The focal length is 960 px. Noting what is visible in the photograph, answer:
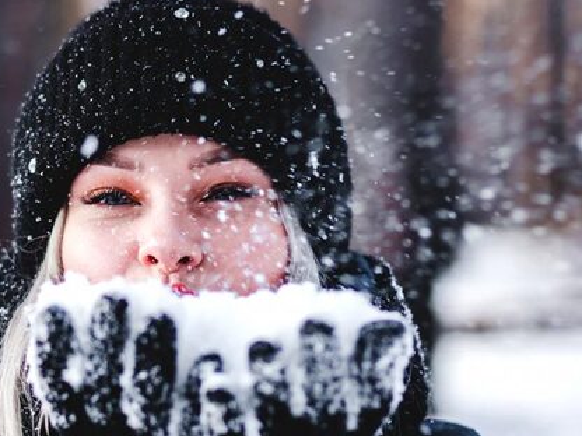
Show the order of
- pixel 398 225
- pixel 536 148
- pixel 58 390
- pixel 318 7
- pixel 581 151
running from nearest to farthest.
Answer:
pixel 58 390 < pixel 398 225 < pixel 318 7 < pixel 536 148 < pixel 581 151

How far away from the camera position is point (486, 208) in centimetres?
482

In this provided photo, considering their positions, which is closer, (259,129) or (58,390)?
(58,390)

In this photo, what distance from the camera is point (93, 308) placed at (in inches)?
50.9

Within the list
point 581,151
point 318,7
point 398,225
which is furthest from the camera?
point 581,151

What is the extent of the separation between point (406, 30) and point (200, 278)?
3184 mm

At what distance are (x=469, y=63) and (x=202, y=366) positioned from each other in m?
6.27

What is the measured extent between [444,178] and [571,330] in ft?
36.1

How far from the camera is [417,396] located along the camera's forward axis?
6.18ft

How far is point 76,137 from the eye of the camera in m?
1.77

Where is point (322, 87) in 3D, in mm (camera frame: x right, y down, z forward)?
(64, -268, 1976)

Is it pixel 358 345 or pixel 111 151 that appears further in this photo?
pixel 111 151

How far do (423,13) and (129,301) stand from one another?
146 inches

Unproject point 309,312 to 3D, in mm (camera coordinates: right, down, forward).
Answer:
(26, 130, 1328)

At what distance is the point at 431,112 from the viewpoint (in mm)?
4304

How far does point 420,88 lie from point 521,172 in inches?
169

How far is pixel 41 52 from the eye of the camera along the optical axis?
28.8 feet

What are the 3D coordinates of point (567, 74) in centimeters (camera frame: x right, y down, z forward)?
(323, -168, 1152)

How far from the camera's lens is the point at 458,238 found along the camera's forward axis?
4.27 meters

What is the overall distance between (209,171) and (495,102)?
362cm

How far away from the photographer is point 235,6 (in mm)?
1908

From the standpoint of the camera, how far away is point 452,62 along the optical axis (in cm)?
551

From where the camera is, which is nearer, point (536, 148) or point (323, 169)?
point (323, 169)
